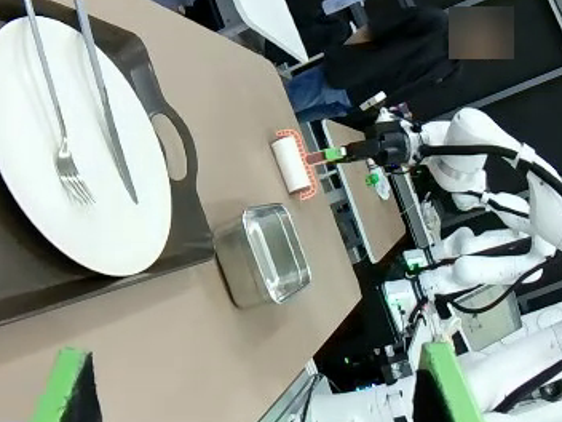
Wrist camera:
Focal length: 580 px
Operator: Find the real distance, not the image one, between pixel (80, 160) and pixel (96, 296). Use a full sentence.
Robot: distance from pixel (80, 160) to pixel (96, 296) is roughly 124 millimetres
Operator: the depth at pixel (80, 181)? Use a full sentence.
Robot: The camera depth at pixel (80, 181) is 489 millimetres.
Operator: In three-dimensional space, how far apart are pixel (216, 378) and pixel (439, 285)? Use a full sentence.
Robot: The segment joining pixel (216, 378) and pixel (439, 285) has a length of 1771 millimetres.
Operator: How much distance separates the camera from pixel (80, 160)? Use a full sentence.
Robot: The distance from the camera to pixel (80, 160) comes out to 502 millimetres.
Operator: Which one is more distant from the lens: pixel (216, 378) or pixel (439, 285)? Use a full sentence.
Robot: In this photo, of pixel (216, 378) and pixel (439, 285), the more distant one is pixel (439, 285).
Operator: depth from camera for pixel (267, 395)
Use a full sentence.
Robot: By my estimate, pixel (267, 395) is 709 millimetres from the camera.
Operator: Where along the depth axis is pixel (192, 304), counting from the camera? Use a full sentence.
Robot: The range from the camera to pixel (192, 304) is 623 millimetres.
